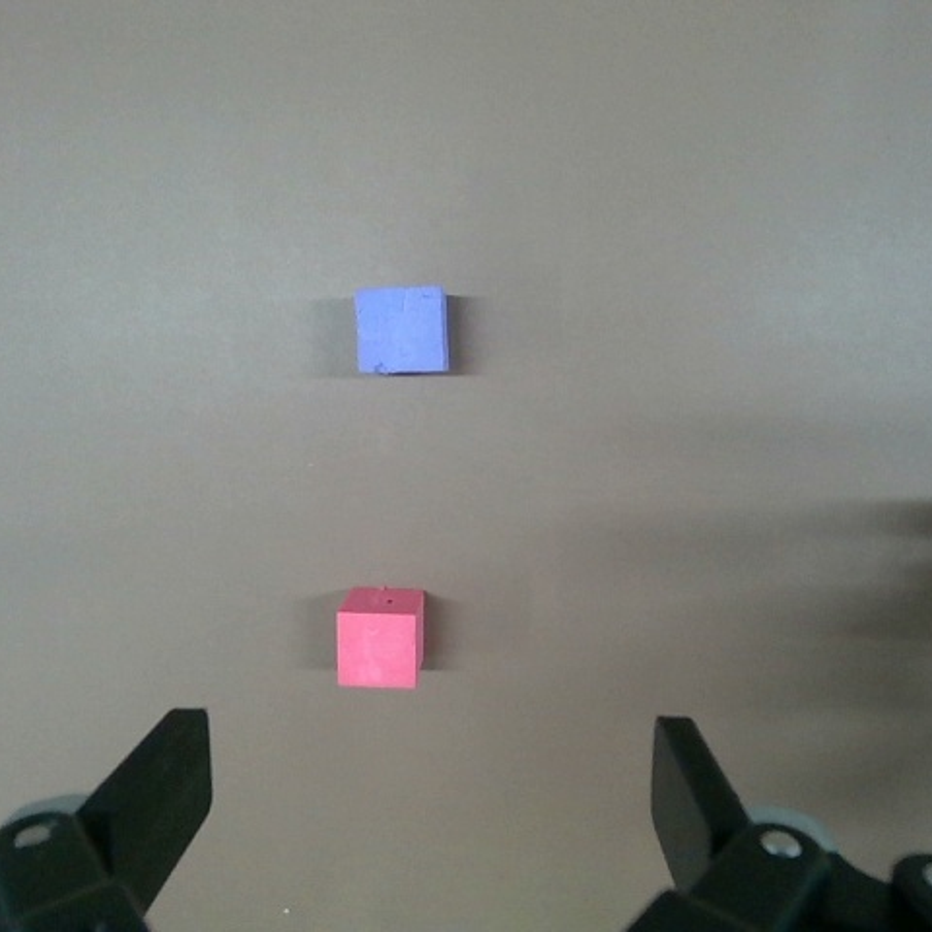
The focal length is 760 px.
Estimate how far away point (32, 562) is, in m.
0.622
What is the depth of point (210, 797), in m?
0.156
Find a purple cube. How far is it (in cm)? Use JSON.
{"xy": [404, 331], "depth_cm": 53.0}
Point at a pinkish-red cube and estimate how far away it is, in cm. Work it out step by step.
Location: (379, 637)
Edge pixels: (381, 587), (381, 688)
Size in the image = 688 − 587 = 101 px
Physical size ≈ 8.0 cm
Depth = focal length × physical size ÷ size in the image = 760 × 8.0 ÷ 101 = 60.2 cm
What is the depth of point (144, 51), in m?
0.559
